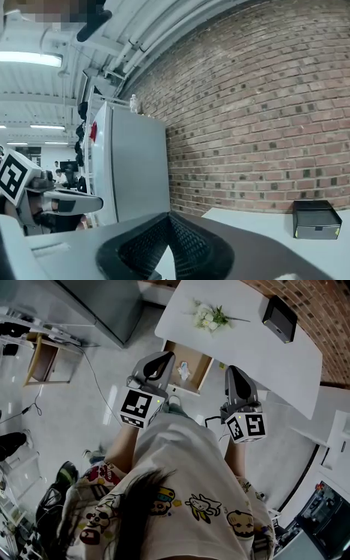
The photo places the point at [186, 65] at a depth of 105.3 centimetres.
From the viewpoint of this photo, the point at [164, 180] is 91.9 centimetres away.
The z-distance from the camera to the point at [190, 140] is 93.3 centimetres.
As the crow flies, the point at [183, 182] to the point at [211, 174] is 27.9 centimetres.
